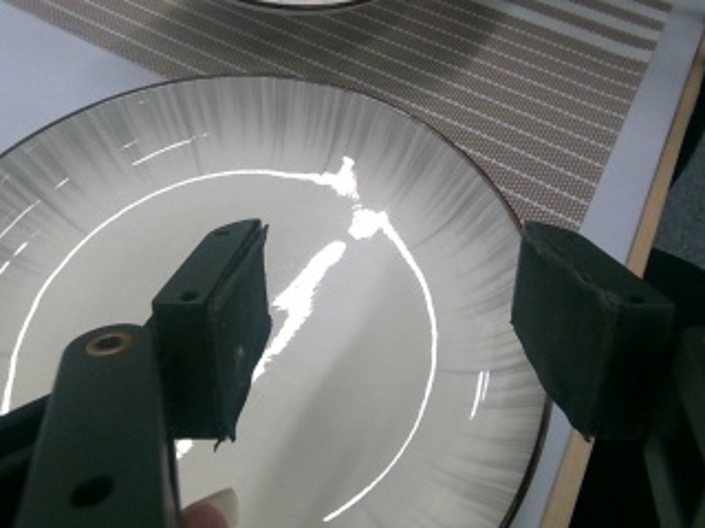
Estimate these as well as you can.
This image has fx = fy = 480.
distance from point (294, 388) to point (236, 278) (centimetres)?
7.2 centimetres.
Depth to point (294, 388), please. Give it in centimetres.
14.8 centimetres.
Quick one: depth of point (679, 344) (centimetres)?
7.0 centimetres.
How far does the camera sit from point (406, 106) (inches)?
9.1 inches.
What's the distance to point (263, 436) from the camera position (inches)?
5.5 inches.
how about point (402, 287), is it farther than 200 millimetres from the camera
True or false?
False.
